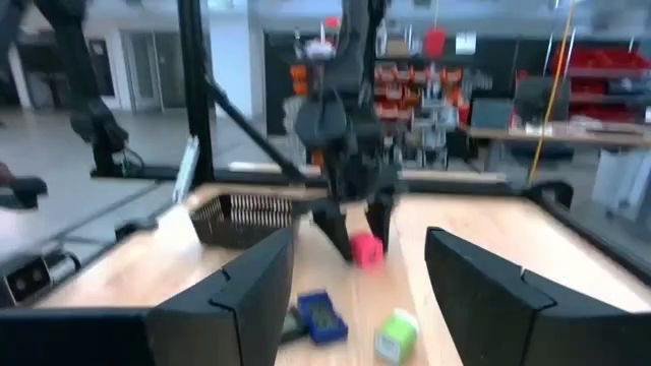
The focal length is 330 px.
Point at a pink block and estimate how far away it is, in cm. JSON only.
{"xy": [364, 243], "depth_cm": 44.7}
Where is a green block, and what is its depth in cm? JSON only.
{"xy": [397, 334], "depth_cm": 29.4}
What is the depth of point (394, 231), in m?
0.549
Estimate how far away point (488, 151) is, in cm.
250.0
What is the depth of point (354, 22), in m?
0.488
